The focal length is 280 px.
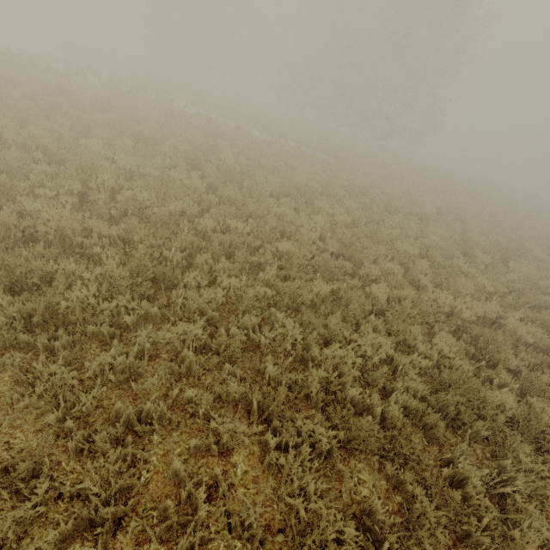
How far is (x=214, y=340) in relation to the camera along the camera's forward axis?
3.94m

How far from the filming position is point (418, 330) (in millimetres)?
5383

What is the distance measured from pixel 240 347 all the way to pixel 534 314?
904cm

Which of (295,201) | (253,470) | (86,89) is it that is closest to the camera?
(253,470)

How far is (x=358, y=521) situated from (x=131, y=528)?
224 centimetres

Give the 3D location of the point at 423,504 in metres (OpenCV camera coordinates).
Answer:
(1.53, 2.37, 2.84)

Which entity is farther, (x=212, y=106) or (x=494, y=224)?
(x=212, y=106)

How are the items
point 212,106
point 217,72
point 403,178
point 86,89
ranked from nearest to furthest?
point 86,89 → point 403,178 → point 212,106 → point 217,72

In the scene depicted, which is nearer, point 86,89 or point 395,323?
point 395,323

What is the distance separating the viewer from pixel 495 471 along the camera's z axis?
11.6 ft

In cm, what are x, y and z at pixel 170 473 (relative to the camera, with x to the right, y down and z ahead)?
(-102, 194, 268)

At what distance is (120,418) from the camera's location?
117 inches

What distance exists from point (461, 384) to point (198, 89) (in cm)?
3466

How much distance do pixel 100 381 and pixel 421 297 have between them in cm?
625

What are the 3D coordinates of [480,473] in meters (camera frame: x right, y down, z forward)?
(2.49, 2.40, 3.32)

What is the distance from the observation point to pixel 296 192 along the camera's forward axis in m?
10.0

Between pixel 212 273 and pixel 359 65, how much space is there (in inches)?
1363

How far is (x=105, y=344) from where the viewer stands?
375 centimetres

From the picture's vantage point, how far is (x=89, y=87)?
1633cm

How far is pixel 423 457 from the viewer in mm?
3188

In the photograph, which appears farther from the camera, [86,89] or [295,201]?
[86,89]
